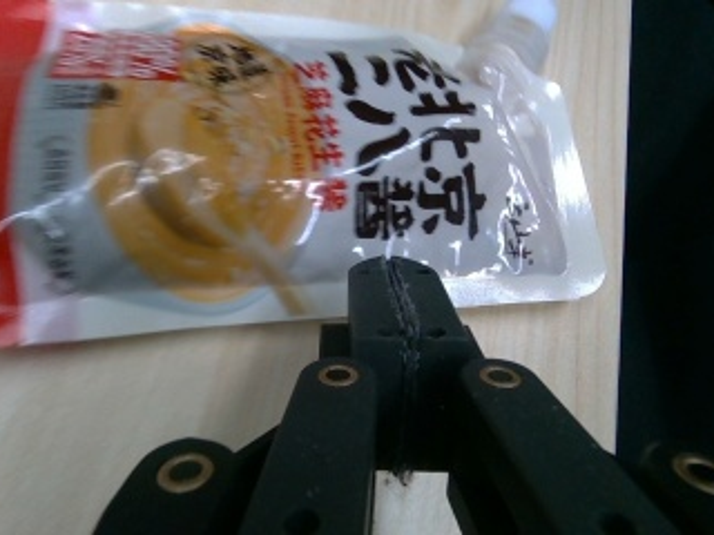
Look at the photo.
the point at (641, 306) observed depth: 19.4 cm
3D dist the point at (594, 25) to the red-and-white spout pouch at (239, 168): 14.6 cm
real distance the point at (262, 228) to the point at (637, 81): 22.7 cm
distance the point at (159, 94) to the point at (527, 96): 10.0 cm
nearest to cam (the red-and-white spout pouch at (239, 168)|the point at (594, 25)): the red-and-white spout pouch at (239, 168)
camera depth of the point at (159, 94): 11.1 cm
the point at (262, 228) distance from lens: 11.1 cm
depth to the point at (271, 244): 11.2 cm
